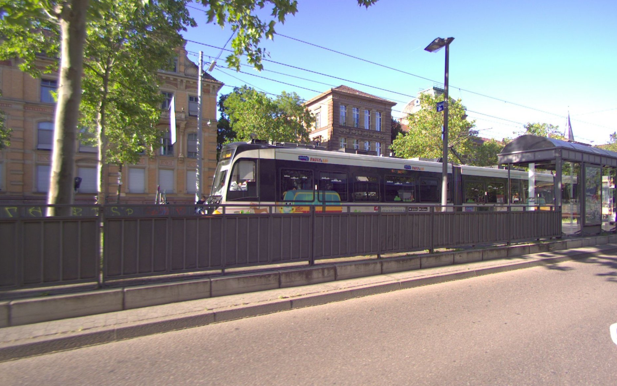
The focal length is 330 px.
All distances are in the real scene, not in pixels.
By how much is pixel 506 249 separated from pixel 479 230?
39.3 inches

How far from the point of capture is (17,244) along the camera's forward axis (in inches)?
134

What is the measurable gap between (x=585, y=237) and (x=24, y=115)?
41.8 meters

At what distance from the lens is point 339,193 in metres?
13.8

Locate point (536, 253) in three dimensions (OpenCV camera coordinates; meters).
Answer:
(5.65, 1.43, 7.98)

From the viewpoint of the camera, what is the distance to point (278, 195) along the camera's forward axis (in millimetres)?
12391

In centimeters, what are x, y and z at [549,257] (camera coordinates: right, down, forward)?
(588, 151, 786)

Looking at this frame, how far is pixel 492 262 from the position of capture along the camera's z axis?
22.2 feet

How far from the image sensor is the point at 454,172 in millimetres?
17846

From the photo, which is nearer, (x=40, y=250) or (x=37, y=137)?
(x=40, y=250)

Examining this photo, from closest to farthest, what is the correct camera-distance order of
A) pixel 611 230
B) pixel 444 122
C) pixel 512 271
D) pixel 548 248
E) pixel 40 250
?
pixel 40 250, pixel 512 271, pixel 444 122, pixel 548 248, pixel 611 230

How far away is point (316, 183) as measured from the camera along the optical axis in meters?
13.2

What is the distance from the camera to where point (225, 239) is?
14.8ft

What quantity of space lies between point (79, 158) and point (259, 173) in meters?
29.7

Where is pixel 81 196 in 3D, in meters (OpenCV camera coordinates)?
(-22.76, 0.29, 32.78)

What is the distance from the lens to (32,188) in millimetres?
31089

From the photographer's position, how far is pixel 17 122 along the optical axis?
30499mm

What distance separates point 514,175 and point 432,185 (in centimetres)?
567

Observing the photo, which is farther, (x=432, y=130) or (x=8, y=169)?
(x=432, y=130)

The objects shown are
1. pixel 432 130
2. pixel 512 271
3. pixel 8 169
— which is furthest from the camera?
pixel 432 130

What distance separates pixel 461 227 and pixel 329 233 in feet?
11.7

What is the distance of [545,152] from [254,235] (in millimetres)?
9490

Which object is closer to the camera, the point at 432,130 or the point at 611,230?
the point at 611,230
